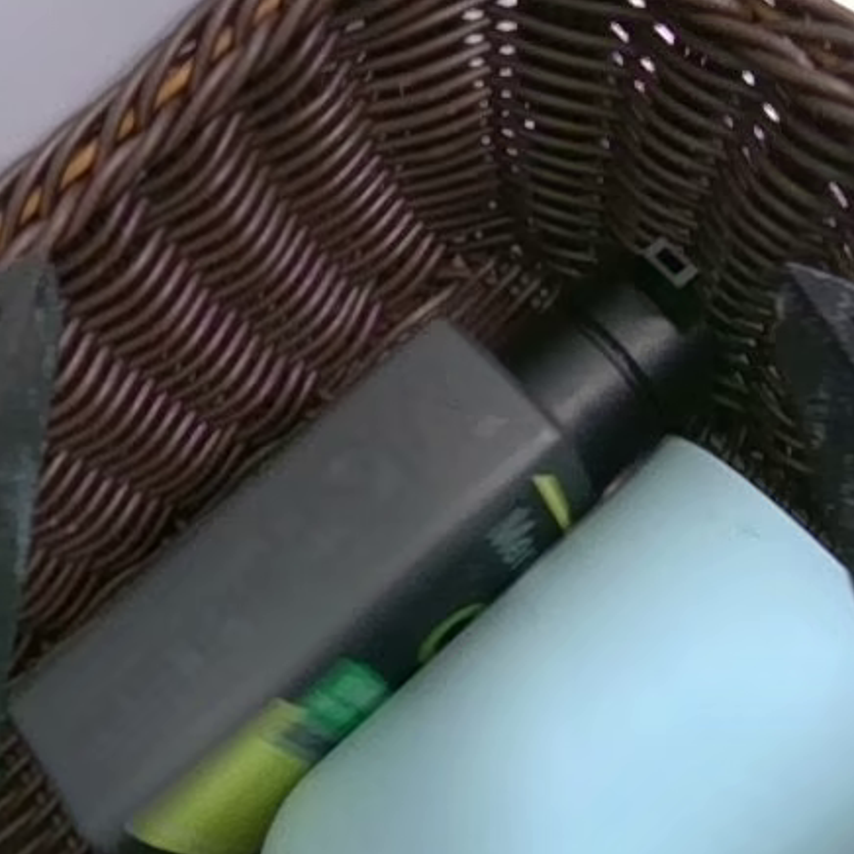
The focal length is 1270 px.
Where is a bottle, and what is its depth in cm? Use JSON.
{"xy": [308, 594], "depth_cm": 21.2}
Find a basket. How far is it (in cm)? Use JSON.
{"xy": [518, 79], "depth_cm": 24.3}
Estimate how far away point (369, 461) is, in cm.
21.8
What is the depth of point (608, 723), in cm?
19.1
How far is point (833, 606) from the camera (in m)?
0.188
